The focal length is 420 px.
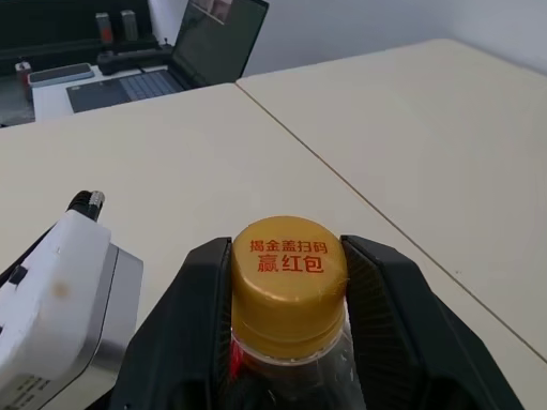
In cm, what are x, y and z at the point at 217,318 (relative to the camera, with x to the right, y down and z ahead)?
(-0.9, 1.8, 6.6)

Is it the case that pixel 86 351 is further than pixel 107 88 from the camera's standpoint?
No

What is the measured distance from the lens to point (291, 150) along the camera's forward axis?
46.5cm

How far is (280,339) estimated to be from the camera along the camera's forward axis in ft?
0.292

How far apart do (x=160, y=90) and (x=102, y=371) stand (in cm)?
83.4

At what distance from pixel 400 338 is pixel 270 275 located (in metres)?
0.029

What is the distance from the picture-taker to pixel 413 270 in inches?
3.06

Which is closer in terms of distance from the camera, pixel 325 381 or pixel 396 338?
pixel 396 338

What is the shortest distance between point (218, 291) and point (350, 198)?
0.336m

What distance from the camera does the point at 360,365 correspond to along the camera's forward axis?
8.3 centimetres

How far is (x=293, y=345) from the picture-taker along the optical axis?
0.090m

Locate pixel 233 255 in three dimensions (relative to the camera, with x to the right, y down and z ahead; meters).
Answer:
(-0.009, 0.011, 0.091)

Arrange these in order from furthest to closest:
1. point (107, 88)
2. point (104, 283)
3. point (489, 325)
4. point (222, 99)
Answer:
1. point (107, 88)
2. point (222, 99)
3. point (489, 325)
4. point (104, 283)

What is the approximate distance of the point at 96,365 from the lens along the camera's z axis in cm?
9.0

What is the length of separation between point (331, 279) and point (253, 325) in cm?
1.9

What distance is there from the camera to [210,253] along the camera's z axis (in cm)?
8.5

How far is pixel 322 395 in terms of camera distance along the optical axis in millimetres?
103

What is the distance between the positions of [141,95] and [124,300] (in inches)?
31.92

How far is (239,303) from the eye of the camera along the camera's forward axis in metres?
0.088

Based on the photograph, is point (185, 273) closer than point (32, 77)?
Yes

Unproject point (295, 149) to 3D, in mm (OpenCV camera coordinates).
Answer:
(24, -62, 467)

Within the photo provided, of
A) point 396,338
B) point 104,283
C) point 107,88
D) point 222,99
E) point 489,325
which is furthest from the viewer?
point 107,88

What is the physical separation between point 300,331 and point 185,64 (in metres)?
0.933
